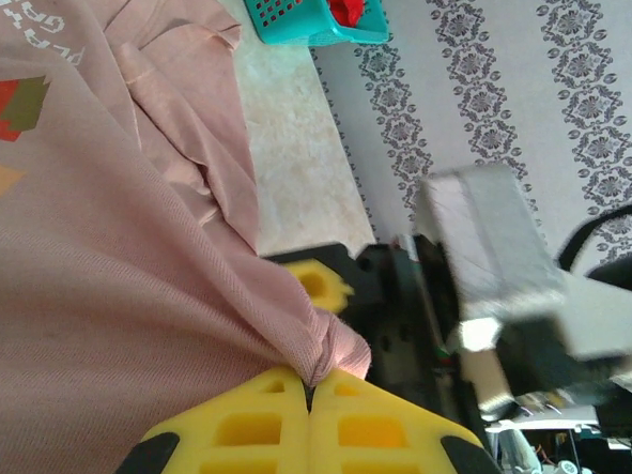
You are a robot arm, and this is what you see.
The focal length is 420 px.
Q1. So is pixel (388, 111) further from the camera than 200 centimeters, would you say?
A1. no

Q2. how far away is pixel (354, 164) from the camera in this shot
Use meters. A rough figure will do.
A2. 0.77 meters

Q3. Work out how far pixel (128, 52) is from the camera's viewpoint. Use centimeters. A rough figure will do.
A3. 30 centimeters

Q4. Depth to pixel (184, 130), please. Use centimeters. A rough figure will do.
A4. 34 centimeters

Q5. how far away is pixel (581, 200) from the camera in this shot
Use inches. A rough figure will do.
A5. 25 inches

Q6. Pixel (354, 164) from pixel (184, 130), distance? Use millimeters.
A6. 466 millimeters

